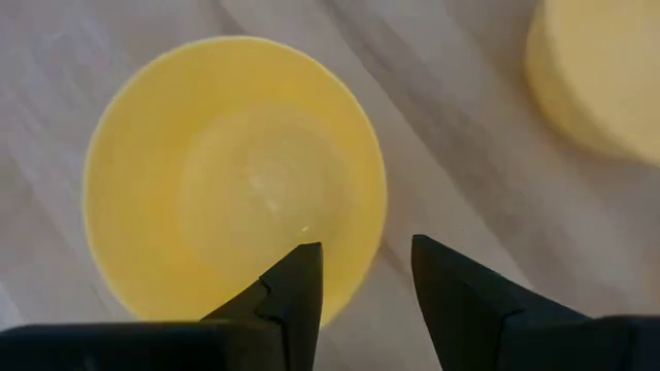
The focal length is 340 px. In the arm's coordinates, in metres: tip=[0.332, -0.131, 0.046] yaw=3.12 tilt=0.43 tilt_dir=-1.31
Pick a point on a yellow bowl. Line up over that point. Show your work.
Yellow bowl: pixel (234, 173)
Where the gripper would land: (365, 243)
Error right in the image ≈ -0.067 m
Error up in the image ≈ 0.031 m
Image right, in the arm's axes = (cos(yaw), sin(yaw)) = (cos(3.12), sin(3.12)) = (-1.000, 0.022)
Image up, in the arm's axes = (-sin(yaw), cos(yaw)) = (-0.022, -1.000)
Move = error right × image right + error up × image up = -0.067 × (-1.000, 0.022) + 0.031 × (-0.022, -1.000) = (0.066, -0.032) m
New position = tip + move = (0.332, -0.131) + (0.066, -0.032) = (0.398, -0.163) m
Length of the move = √(0.066² + (-0.032)²) = 0.073 m
Already lined up (within 0.02 m)? 0.073 ≥ 0.02, so no
